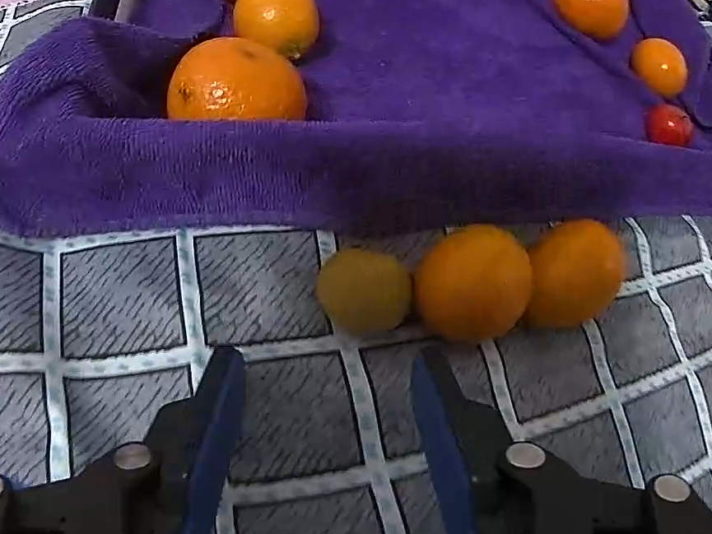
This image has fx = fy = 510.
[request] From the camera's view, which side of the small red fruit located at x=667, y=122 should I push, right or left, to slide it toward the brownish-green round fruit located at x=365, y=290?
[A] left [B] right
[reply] B
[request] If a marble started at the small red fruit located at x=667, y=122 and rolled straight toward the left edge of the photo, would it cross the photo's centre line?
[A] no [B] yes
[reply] B
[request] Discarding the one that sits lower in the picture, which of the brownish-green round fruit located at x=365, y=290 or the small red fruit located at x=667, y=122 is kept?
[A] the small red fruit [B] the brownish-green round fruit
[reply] A
